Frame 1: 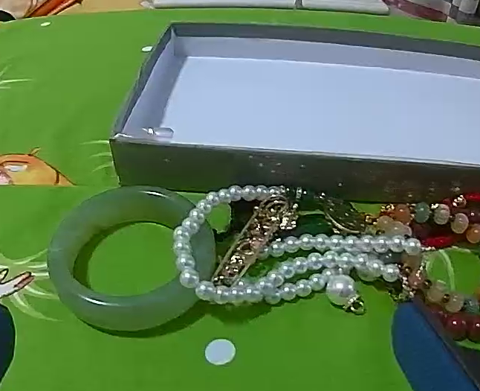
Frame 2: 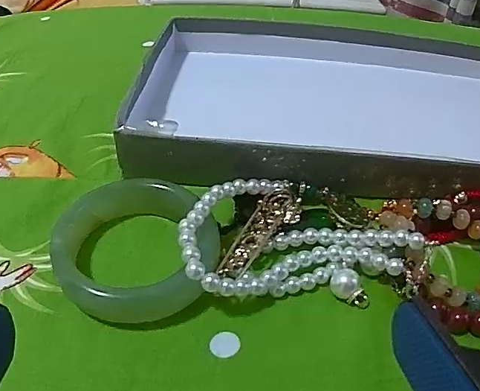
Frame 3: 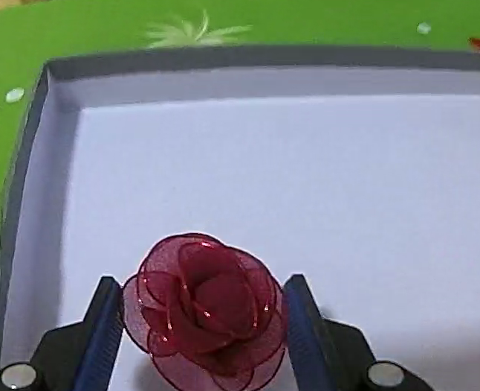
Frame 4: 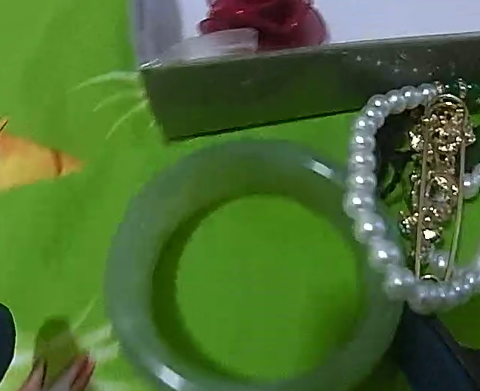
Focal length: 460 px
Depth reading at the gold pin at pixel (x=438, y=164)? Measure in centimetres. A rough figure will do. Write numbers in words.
thirteen centimetres
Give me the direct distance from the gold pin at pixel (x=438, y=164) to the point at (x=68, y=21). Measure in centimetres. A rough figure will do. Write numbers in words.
seventeen centimetres
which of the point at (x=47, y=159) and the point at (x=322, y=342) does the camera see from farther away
the point at (x=47, y=159)
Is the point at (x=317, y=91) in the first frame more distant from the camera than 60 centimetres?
no
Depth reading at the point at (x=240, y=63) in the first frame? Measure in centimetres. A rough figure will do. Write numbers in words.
thirty-six centimetres
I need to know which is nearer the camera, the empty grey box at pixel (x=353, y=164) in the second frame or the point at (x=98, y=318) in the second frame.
the point at (x=98, y=318) in the second frame
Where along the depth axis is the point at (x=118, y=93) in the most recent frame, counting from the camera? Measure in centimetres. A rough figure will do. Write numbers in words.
seventeen centimetres
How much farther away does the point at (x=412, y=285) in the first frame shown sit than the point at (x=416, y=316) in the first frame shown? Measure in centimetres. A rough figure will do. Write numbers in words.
eight centimetres
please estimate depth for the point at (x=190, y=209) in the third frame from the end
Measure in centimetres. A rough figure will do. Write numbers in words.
twenty-two centimetres
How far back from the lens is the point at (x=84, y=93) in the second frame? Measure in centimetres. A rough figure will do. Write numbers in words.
thirty-two centimetres
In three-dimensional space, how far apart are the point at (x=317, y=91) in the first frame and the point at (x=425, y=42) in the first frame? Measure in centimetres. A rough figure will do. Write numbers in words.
eleven centimetres
